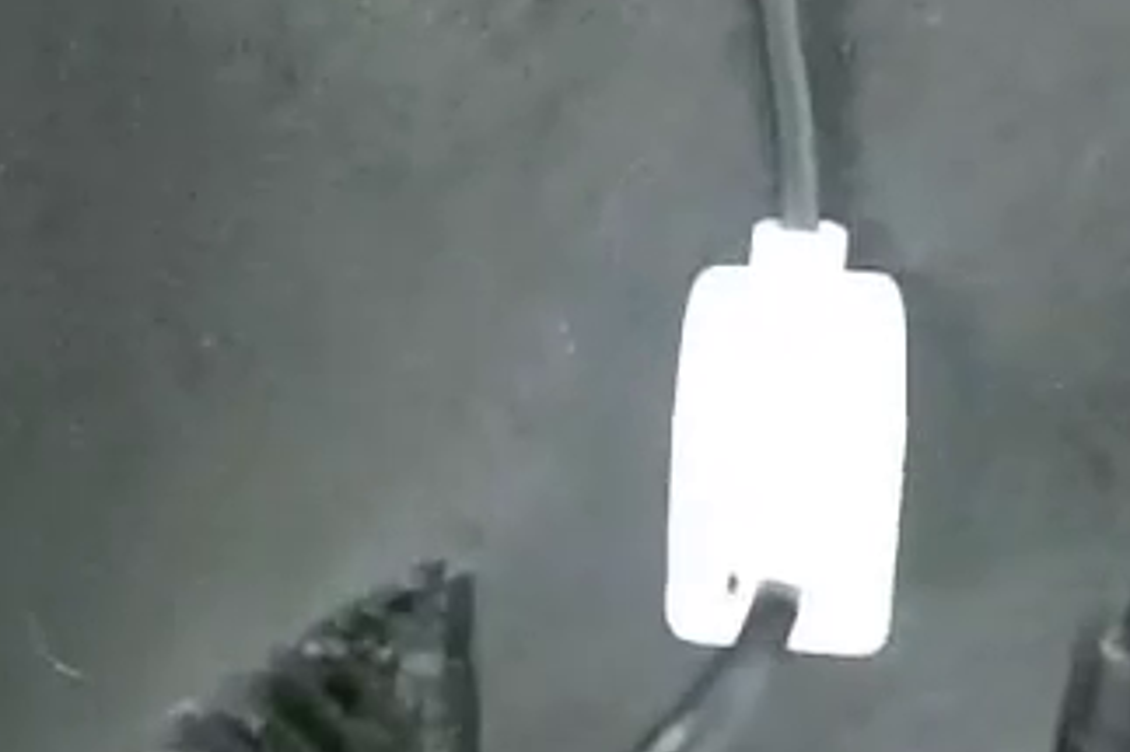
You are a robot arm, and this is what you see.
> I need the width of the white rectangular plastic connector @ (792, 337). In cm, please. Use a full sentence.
The white rectangular plastic connector @ (792, 337) measures 3.1 cm across.
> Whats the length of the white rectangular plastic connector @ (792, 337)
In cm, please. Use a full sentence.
In the real world, the longest dimension of the white rectangular plastic connector @ (792, 337) is about 4.6 cm.
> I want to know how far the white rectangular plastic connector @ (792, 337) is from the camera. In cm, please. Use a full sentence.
The estimated depth of the white rectangular plastic connector @ (792, 337) from the camera is 20.6 cm.
